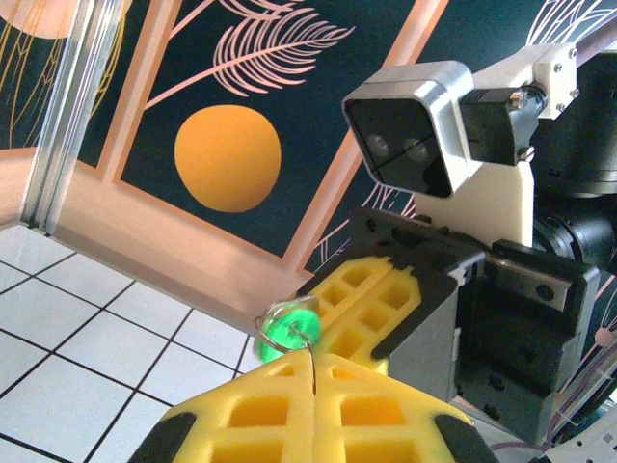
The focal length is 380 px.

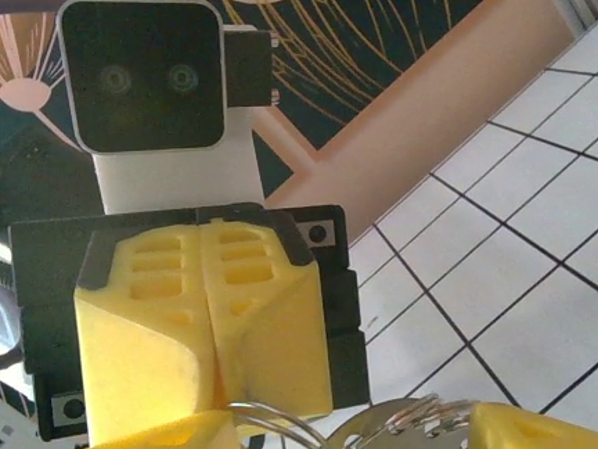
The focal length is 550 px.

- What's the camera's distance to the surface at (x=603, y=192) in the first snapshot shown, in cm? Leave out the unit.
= 17.1
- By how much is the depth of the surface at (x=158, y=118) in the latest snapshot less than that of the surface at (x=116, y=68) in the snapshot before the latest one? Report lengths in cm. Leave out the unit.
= 42.9
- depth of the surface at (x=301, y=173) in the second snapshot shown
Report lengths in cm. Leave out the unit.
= 75.0
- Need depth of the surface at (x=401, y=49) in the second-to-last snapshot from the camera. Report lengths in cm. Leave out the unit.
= 56.7
